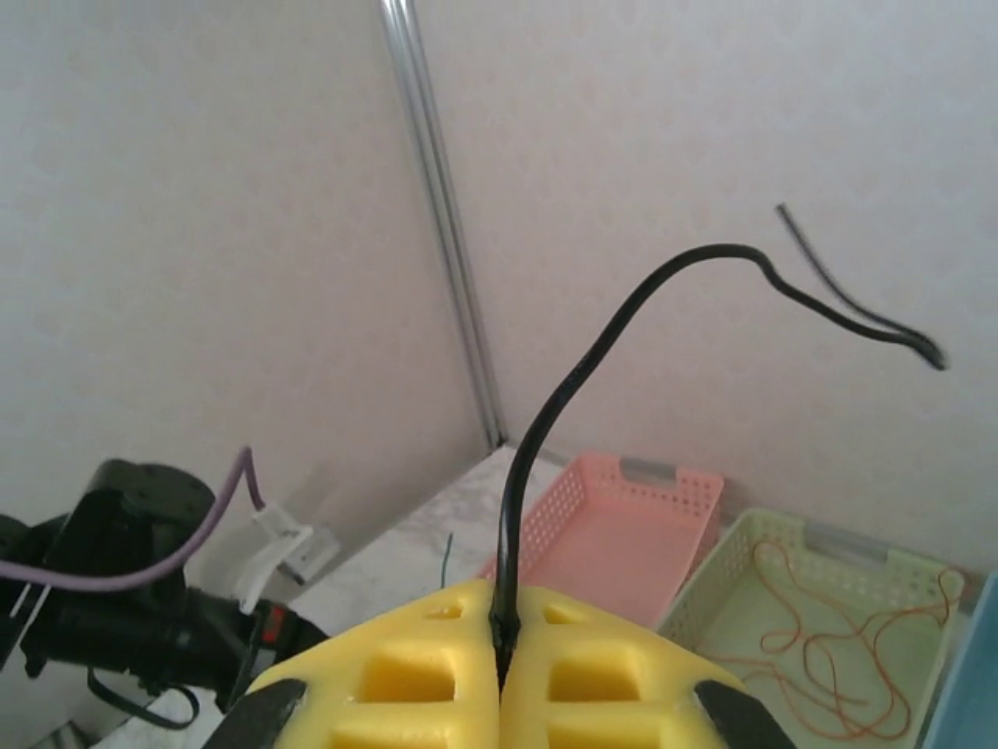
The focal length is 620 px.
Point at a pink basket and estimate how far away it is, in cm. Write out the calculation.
Pixel: (615, 542)
Endpoints: (539, 500), (702, 558)
Size in pixels = √((702 − 539)² + (558 − 500)²) = 173 px
Actual size ≈ 22.0 cm
Depth = focal length × actual size ÷ size in pixels = 620 × 22.0 ÷ 173 = 78.8 cm
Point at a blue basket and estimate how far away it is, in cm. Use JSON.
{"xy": [964, 721], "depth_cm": 53.4}
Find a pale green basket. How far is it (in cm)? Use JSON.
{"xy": [719, 617], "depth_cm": 67.8}
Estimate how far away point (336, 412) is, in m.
0.91
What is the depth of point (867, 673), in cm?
58.8
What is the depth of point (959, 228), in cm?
50.4
